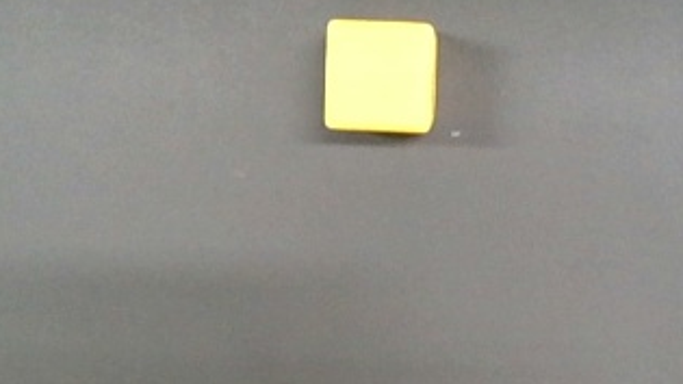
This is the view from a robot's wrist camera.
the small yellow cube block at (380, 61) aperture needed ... 5 centimeters.
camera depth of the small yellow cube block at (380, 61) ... 39 centimeters.
